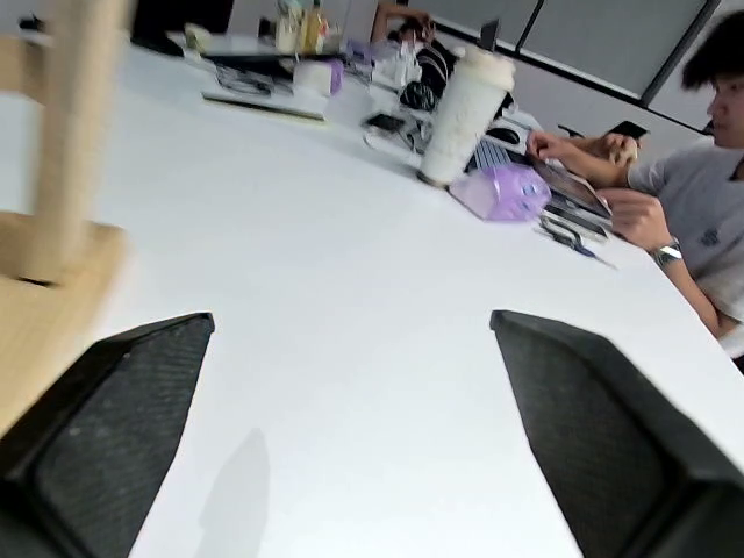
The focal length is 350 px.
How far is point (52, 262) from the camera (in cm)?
19.4
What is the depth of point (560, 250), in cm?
51.8
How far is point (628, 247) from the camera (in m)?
0.644
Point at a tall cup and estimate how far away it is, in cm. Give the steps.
Position in the image: (465, 111)
Endpoints: (437, 106), (486, 129)
Size in the image = √((486 − 437)² + (129 − 106)²) = 54 px
True size ≈ 7.8 cm
Depth = focal length × true size ÷ size in the image = 350 × 7.8 ÷ 54 = 50.6 cm
